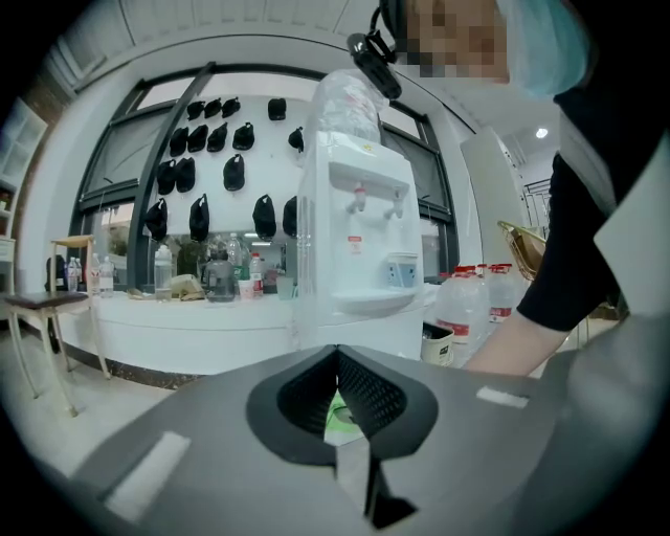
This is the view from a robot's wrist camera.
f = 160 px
What is the depth value of point 341,217? I need it in mm.
=> Relative to the camera, point 341,217 sits at a depth of 346 mm.
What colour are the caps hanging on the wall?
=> Black
Give the depth of the dispenser at pixel 356,242 relative to the camera. I need it in mm.
=> The dispenser at pixel 356,242 sits 357 mm from the camera.
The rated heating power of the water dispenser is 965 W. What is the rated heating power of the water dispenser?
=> The rated heating power of the water dispenser is 965 W.
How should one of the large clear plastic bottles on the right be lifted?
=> Firmly and upright, without squeezing it
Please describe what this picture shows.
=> A fisheye view from a gripper shows a white water dispenser in a bright room, with dark items hanging behind it, bottles nearby and a masked person leaning in at the right.
